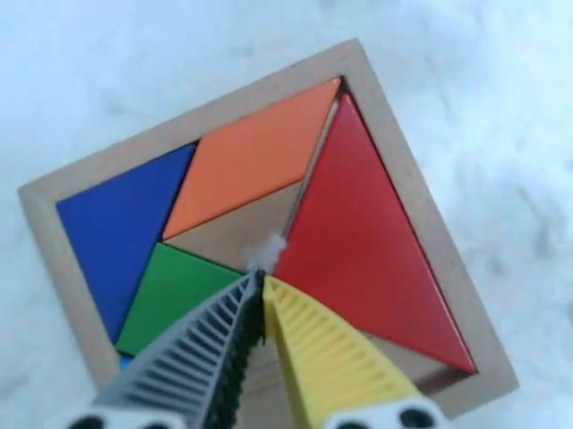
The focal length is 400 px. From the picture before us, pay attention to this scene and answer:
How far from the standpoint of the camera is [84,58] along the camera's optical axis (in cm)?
14.0

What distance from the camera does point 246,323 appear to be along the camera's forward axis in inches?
4.26

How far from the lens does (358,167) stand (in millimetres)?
128

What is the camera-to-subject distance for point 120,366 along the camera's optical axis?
0.127 metres

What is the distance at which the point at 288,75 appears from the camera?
0.131 m

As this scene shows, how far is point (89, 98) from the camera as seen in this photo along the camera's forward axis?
0.457 feet

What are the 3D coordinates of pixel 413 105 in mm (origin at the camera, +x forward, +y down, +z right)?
(138, -38, 43)

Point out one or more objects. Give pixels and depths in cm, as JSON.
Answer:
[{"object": "tray", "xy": [269, 94], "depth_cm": 13.1}]

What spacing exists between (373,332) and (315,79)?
0.270 feet

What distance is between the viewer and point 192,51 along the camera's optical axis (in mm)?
140

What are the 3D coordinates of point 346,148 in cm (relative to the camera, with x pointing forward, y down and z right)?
(12.9, -2.2, 1.9)

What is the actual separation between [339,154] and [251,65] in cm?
4.5

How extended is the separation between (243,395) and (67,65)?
12.7cm

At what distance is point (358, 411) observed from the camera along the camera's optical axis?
0.252ft

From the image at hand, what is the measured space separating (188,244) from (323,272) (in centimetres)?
4.3
